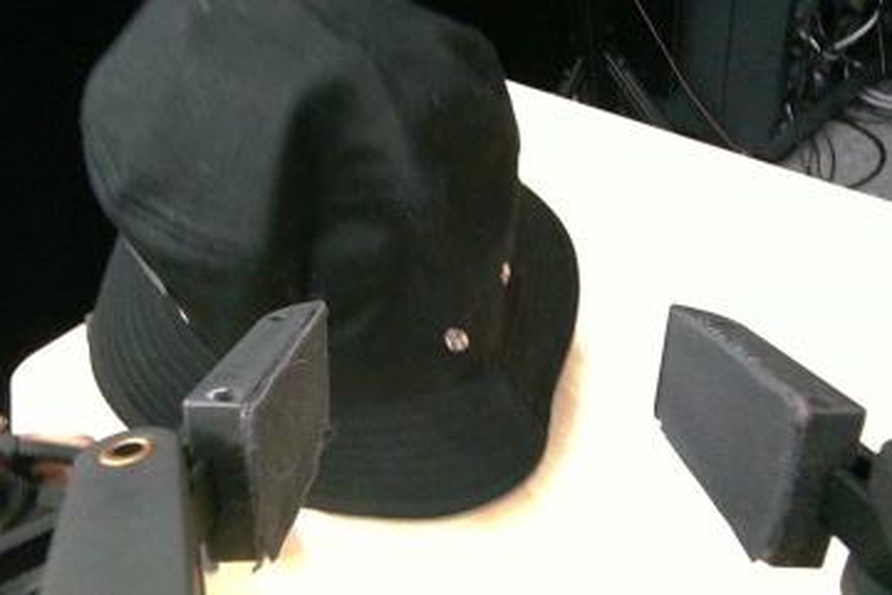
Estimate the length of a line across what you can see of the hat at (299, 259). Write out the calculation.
Actual size ≈ 26.3 cm
Edges: (110, 259), (573, 259)
Apparent size = 573 - 110 = 463 px
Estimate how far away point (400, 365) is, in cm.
21.7
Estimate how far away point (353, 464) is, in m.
0.248
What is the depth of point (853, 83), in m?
1.341
